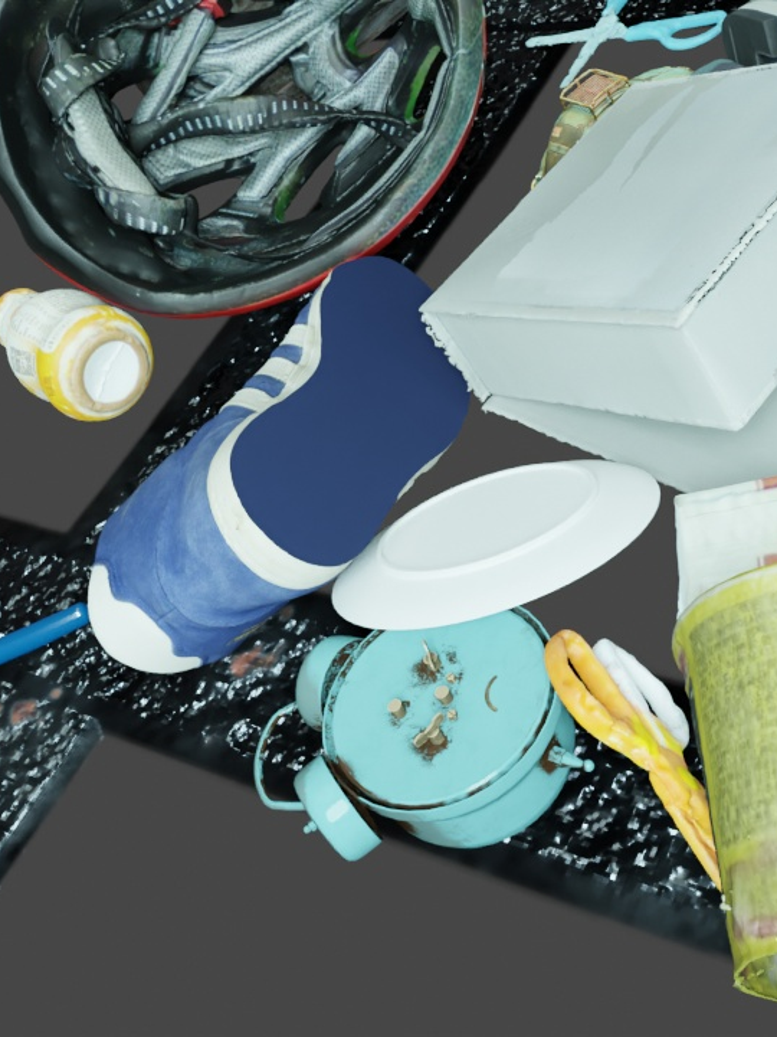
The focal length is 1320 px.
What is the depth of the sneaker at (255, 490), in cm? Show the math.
Opposite edges: (431, 291), (105, 650)
Real span parallel to the image plane ≈ 21.4 cm
Apparent span = √((431 - 105)² + (650 - 291)²) = 485 px
Depth = focal length × real span / apparent span = 1320 × 21.4 / 485 = 58.2 cm
